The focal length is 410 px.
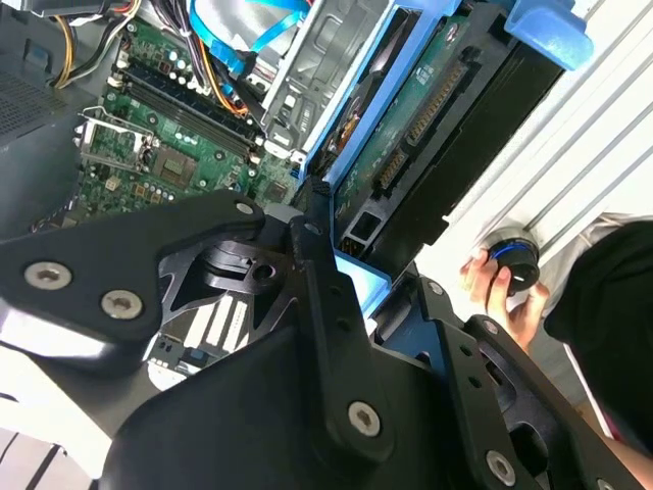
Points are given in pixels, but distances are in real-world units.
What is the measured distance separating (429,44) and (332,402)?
108 millimetres

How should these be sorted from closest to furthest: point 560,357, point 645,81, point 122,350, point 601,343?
point 122,350
point 645,81
point 601,343
point 560,357

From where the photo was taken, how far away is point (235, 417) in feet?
0.204

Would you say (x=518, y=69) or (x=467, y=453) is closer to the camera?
(x=467, y=453)

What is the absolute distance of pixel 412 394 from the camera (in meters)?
0.082

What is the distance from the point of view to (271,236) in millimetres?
117

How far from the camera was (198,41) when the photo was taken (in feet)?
1.061

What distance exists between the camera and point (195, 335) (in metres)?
0.447

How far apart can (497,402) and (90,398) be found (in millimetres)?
74

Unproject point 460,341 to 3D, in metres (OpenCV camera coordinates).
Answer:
(0.033, 0.024, 0.098)

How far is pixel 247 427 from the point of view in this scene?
6.2cm

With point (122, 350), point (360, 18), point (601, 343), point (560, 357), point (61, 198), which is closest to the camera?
point (122, 350)

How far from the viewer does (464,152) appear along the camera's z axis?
0.111 metres

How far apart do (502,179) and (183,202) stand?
16.97 inches

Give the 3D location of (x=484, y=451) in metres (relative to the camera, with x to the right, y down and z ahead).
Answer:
(0.027, 0.036, 0.069)

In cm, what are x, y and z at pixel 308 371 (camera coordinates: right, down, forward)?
(-0.3, 2.3, 7.2)

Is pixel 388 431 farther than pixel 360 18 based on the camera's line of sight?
No

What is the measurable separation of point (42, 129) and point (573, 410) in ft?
1.338

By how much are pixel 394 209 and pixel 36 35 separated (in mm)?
438

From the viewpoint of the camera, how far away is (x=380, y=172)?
0.121 meters

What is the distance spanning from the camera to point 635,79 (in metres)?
0.389

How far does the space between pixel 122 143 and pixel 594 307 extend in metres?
0.790
